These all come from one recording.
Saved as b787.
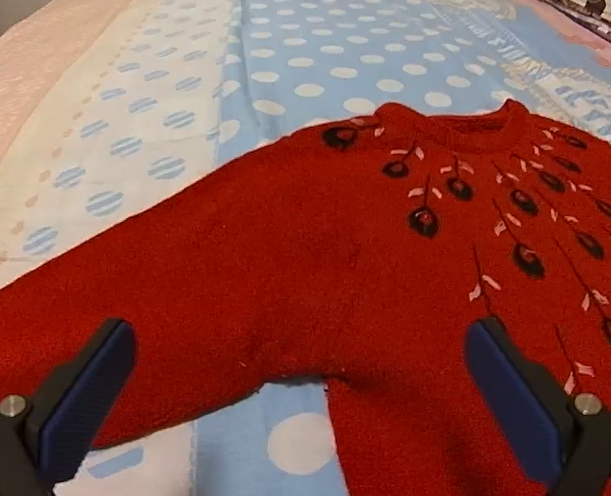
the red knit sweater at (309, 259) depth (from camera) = 22.3 cm
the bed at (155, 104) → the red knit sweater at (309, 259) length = 24.9 cm
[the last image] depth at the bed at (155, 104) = 35.4 cm
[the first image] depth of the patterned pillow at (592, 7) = 73.6 cm
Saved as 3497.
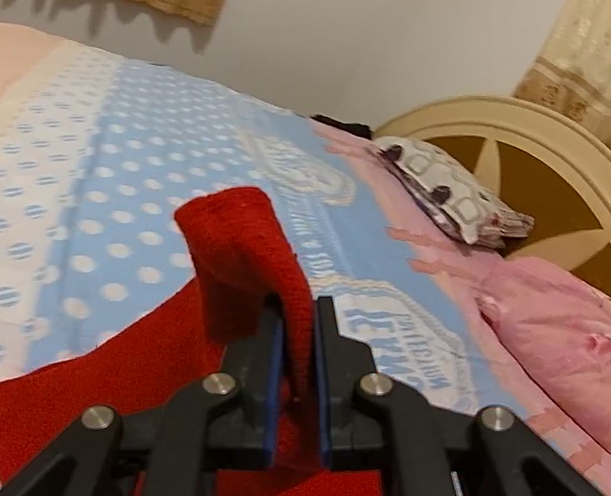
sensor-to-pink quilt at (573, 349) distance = 68.3 cm
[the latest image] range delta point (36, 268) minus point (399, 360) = -21.0 cm
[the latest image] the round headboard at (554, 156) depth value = 116.6 cm
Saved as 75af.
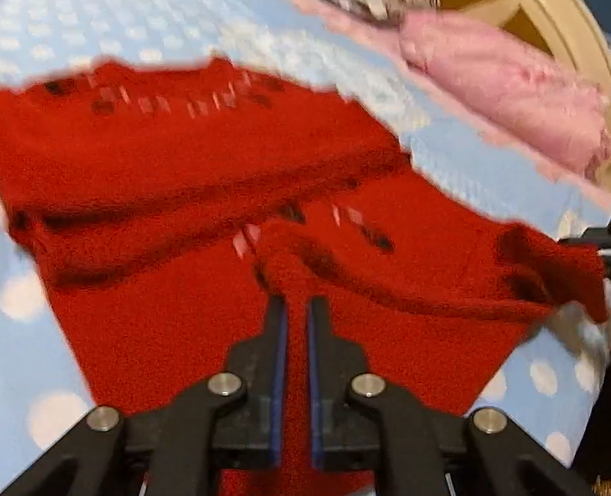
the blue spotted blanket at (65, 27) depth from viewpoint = 38.9 cm
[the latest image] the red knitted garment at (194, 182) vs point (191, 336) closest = point (191, 336)
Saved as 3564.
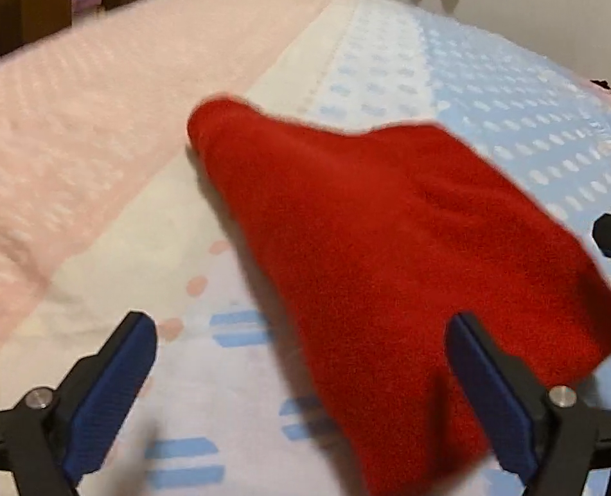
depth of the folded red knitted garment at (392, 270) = 14.9 cm
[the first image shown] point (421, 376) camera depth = 17.0 cm
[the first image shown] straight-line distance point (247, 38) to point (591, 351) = 51.8 cm
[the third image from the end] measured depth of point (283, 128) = 120.9 cm
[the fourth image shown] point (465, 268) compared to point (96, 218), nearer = point (465, 268)
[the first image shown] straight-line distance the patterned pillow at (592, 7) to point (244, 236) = 119.6 cm
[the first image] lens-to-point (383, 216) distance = 25.1 cm
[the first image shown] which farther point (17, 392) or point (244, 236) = point (244, 236)
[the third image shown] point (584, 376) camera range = 24.5 cm
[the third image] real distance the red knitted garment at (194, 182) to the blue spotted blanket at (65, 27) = 36.4 cm
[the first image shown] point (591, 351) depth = 17.3 cm
